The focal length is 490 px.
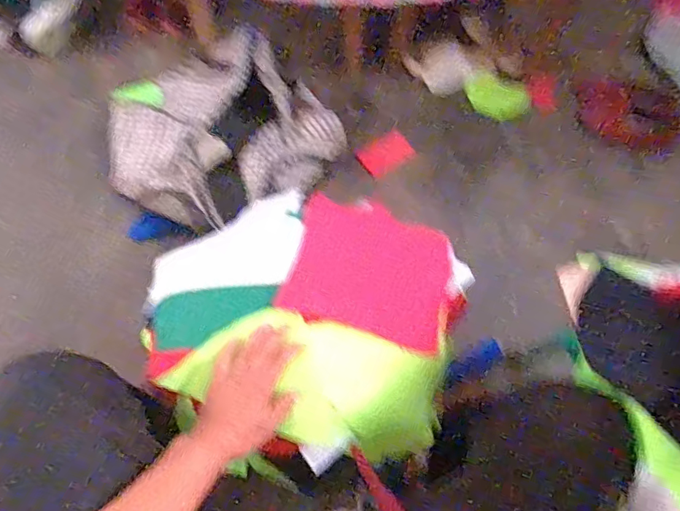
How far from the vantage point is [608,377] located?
51.4 cm

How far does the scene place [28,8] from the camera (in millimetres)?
1231

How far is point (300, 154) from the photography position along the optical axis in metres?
1.075

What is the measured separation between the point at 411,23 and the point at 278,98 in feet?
1.304

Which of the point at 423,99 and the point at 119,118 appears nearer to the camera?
the point at 119,118

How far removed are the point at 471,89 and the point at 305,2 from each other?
1.607 ft

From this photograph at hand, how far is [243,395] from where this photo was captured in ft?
1.795

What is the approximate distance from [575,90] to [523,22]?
21.4 cm

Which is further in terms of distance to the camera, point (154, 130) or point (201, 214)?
point (154, 130)

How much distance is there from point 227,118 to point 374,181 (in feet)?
1.193

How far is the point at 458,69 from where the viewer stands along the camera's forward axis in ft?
4.198

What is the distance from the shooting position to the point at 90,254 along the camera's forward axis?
39.52 inches

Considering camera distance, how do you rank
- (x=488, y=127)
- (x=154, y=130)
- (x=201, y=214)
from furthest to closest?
(x=488, y=127), (x=154, y=130), (x=201, y=214)

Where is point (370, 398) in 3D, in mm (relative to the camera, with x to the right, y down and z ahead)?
(38, 173, 597)

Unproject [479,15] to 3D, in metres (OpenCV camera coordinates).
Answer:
(0.352, -0.609, 1.246)

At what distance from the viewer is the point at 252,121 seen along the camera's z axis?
1073mm

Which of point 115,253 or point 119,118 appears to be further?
point 119,118

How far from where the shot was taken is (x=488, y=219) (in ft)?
3.717

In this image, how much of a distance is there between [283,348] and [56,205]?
30.32 inches

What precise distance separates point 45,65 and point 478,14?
1.114m

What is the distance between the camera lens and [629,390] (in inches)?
19.41

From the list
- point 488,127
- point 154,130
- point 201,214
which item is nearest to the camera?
point 201,214

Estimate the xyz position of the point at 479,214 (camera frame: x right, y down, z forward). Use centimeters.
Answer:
(32.3, -9.5, 114.4)
